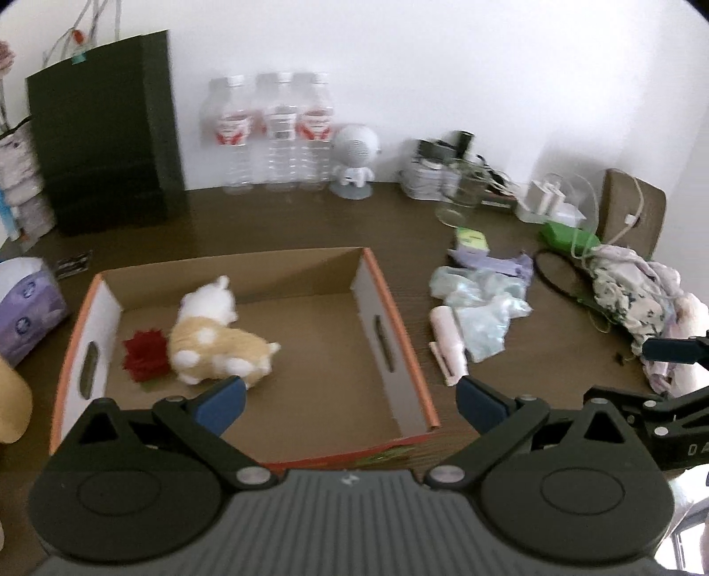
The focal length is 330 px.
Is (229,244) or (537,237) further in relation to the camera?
(537,237)

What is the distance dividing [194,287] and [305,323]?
14.0cm

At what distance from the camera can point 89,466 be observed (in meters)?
0.049

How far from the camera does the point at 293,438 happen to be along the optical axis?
0.288 metres

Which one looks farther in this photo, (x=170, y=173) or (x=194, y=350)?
(x=170, y=173)

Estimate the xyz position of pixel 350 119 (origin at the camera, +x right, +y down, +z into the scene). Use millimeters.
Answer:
(-3, -330, 550)

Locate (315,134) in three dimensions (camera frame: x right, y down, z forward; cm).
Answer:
(-6.2, -27.7, 50.9)

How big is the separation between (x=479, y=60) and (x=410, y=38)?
0.485ft

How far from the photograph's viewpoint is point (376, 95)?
52.3 cm

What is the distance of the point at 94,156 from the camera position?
1.203 ft

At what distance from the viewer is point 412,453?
29.1 centimetres

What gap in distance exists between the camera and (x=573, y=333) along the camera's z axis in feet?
1.389

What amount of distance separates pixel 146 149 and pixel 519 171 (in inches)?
30.67

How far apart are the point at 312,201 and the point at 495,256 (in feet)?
1.092

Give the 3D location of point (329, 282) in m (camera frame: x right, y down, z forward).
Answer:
(-0.029, -0.020, 0.405)

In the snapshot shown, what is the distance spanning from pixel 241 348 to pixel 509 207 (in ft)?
1.982

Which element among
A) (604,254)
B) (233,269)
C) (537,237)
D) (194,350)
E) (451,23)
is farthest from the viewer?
(537,237)

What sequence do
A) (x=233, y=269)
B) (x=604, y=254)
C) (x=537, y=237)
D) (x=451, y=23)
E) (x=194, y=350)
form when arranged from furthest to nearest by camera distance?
(x=537, y=237), (x=604, y=254), (x=451, y=23), (x=233, y=269), (x=194, y=350)

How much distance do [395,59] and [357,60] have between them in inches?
2.73

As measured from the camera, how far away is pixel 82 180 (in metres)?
0.388

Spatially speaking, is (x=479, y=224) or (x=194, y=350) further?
(x=479, y=224)

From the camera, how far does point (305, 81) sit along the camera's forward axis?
18.32 inches

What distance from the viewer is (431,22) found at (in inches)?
16.67
